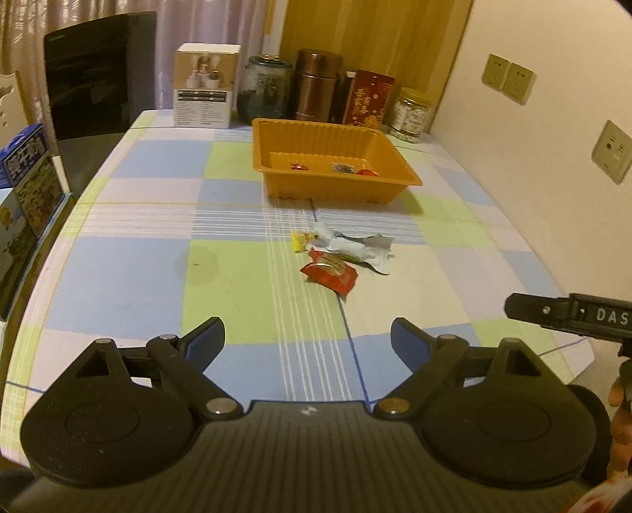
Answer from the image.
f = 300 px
The spot at (525, 229) and the brown flask located at (318, 87): which one is nearer to the camera? Reply in plain English.
Answer:
Closer: the spot at (525, 229)
I'm trying to figure out if the small yellow candy located at (299, 241) or the white box located at (205, 87) is closer to the camera. Which? Reply in plain English.
Answer:
The small yellow candy is nearer.
How far is the small jar located at (411, 115) from the red tin located at (367, 101)? Reply in plain English.
Answer:
13.1 cm or so.
The spot at (525, 229) from the orange tray located at (389, 156), distance? Reply in plain English.
Answer:
Somewhere around 34.6 cm.
For this photo, is the orange tray located at (389, 156) or the small jar located at (411, 115) closer to the camera? Reply in plain English.
Answer:
That would be the orange tray.
By how much does the camera's distance to the red tin located at (367, 101) exceed its distance to the spot at (458, 467)? Reply in plain English.
Answer:
61.1 cm.
Is the gap between the camera and the red snack packet located at (331, 273) smaller than 20 cm?
Answer:
no
